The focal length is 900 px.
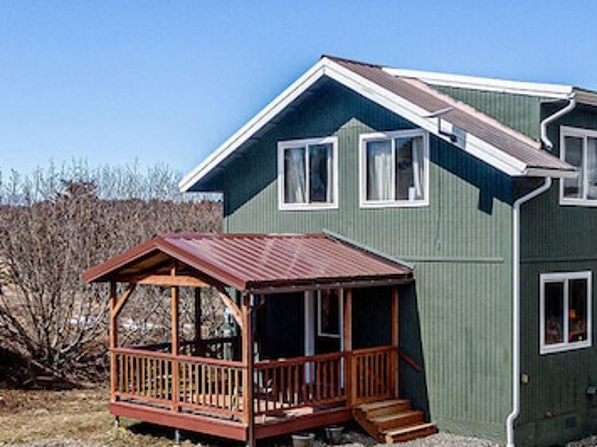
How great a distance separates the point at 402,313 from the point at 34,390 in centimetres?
899

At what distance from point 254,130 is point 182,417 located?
18.9 feet

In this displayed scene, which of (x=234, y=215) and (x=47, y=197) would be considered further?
(x=47, y=197)

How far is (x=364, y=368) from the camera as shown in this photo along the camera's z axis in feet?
46.8

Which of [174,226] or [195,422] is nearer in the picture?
[195,422]

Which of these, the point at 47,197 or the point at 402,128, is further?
the point at 47,197

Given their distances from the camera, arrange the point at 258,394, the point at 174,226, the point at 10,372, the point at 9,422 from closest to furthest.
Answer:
the point at 258,394 → the point at 9,422 → the point at 10,372 → the point at 174,226

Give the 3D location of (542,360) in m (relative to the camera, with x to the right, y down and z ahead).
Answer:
(3.82, 2.15, 13.72)

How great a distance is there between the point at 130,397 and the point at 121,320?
35.8ft

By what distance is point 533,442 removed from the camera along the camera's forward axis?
13.5m

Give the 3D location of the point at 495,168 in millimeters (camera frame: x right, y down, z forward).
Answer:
(2986, -836, 13495)

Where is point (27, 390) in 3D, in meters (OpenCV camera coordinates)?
(-5.70, 3.55, 19.42)

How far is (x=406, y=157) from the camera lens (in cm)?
1486

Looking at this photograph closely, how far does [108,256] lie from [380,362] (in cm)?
1092

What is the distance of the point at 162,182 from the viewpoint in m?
35.1

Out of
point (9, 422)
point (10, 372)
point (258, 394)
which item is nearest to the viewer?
point (258, 394)

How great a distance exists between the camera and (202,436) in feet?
46.0

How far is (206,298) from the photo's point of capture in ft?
85.3

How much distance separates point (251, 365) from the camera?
12633 millimetres

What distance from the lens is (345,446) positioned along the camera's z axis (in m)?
13.3

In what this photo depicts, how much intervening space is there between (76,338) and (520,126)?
39.1 ft

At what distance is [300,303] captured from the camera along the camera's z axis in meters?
16.2

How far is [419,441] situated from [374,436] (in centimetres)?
71
